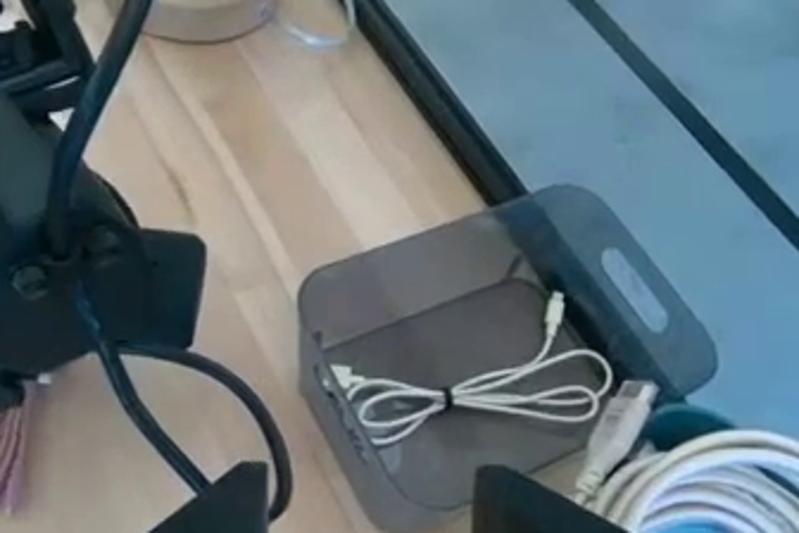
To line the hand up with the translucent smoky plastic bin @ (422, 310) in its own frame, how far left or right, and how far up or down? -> right: 2.4 inches, then down: 3.3 inches
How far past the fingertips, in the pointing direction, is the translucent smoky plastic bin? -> 14.6 inches
